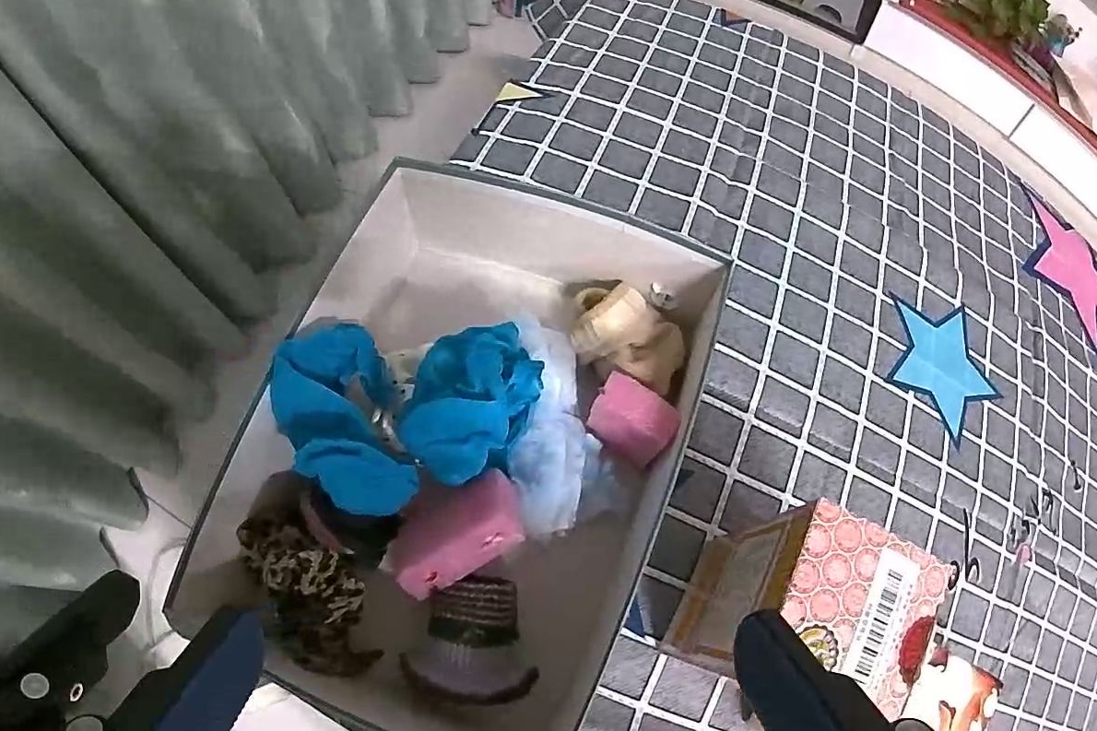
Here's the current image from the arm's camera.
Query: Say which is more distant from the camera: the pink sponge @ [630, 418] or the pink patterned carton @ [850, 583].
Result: pink sponge
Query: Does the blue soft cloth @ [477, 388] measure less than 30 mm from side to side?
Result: no
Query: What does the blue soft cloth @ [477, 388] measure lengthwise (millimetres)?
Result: 91
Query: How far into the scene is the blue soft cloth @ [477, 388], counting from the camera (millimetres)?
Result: 256
